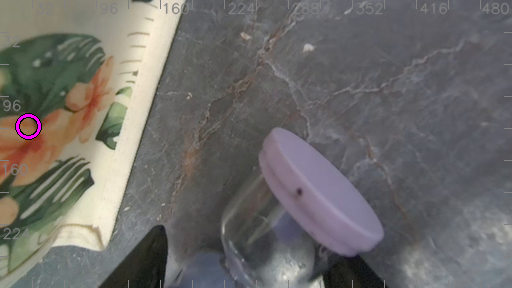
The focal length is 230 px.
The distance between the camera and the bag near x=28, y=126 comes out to 8 centimetres.
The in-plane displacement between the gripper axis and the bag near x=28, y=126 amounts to 8 centimetres left and 5 centimetres up.
